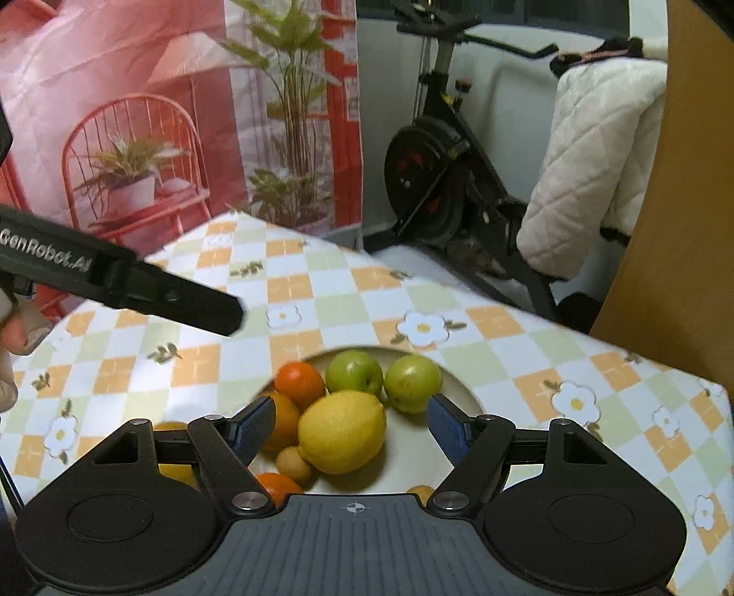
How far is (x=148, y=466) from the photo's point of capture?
0.061 m

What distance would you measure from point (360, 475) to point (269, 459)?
7.2 centimetres

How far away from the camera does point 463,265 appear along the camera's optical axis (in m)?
1.271

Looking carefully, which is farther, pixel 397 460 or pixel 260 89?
pixel 260 89

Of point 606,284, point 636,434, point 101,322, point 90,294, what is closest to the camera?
point 90,294

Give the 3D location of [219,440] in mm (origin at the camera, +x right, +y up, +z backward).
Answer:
(-34, -31, -80)

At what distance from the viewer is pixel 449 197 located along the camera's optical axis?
109.2cm

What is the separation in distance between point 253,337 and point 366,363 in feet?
0.494

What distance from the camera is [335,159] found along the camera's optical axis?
1007mm

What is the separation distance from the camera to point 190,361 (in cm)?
33.8

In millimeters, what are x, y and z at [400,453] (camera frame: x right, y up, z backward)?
(37, -102, -250)

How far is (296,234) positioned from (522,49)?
100.2 cm

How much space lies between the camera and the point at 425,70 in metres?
1.199

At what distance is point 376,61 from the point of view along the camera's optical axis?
1105mm

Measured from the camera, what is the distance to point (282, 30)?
67.4cm

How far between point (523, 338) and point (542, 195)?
16.23 inches

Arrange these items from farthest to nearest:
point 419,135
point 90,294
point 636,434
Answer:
point 419,135 > point 636,434 > point 90,294

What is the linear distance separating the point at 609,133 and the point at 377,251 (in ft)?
3.532

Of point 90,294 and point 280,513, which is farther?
point 90,294

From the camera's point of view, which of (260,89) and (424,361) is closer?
(424,361)

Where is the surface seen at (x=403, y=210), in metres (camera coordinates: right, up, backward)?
(0.207, 0.450, -1.342)

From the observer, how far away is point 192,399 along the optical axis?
0.300 metres

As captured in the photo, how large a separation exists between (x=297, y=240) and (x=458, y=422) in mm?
462
